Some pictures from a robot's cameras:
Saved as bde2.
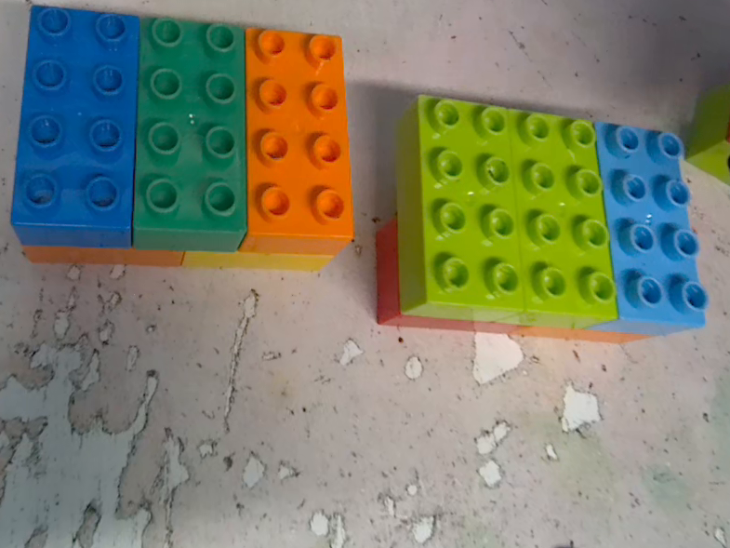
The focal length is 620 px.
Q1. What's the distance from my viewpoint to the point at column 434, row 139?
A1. 0.201 meters.

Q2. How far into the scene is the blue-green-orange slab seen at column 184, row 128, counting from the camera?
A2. 0.174 meters.

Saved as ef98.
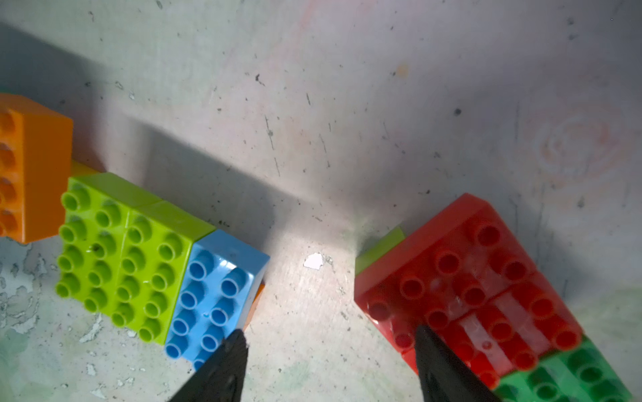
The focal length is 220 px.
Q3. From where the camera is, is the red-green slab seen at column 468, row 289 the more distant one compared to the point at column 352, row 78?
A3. No.

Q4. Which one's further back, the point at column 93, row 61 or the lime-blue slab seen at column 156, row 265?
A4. The point at column 93, row 61.

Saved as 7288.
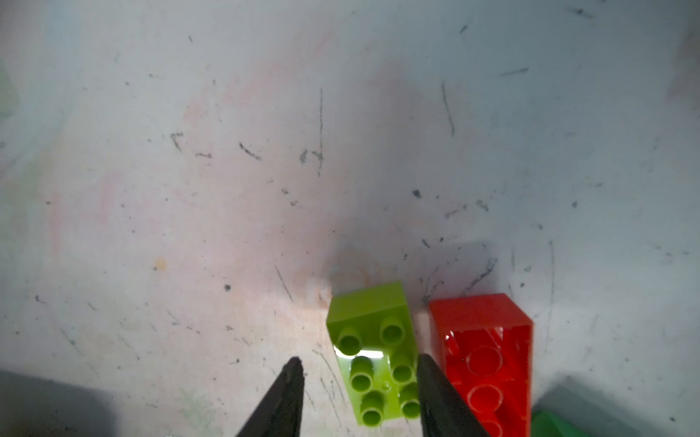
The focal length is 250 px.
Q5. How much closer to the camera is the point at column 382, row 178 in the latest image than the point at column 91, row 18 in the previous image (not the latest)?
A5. 0.025 meters.

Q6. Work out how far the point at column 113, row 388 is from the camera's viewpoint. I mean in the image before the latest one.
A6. 0.195 meters.

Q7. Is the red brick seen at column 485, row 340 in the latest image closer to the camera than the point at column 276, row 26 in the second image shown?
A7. Yes.

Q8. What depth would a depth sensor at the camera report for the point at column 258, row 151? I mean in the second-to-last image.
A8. 0.131 meters.

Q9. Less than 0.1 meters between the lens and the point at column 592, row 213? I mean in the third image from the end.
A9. No.

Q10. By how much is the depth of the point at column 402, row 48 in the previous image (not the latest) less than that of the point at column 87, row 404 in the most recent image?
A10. 0.036 meters.

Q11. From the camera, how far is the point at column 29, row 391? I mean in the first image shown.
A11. 0.181 meters.

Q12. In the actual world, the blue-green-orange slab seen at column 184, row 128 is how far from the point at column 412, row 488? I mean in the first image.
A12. 0.130 meters.

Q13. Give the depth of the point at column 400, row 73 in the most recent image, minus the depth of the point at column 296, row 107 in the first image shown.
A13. -0.093 meters.

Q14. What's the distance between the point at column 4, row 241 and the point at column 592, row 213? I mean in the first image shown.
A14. 0.190 meters.

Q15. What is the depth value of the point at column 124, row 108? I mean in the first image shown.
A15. 0.168 meters.

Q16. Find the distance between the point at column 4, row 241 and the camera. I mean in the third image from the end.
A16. 0.186 meters.

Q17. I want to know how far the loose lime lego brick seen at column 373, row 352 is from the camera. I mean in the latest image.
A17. 0.095 meters.

